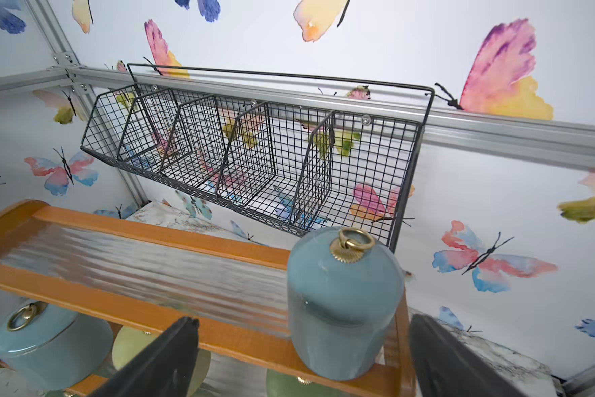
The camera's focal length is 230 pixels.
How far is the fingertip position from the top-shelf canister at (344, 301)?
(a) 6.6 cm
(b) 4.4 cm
(b)

